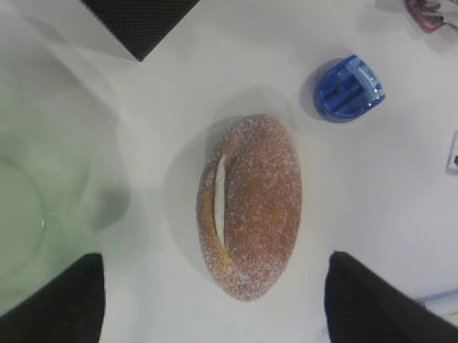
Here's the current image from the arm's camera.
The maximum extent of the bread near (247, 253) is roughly 11.1cm.
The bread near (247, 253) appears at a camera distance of 21.5cm.
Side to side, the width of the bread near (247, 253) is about 5.8cm.
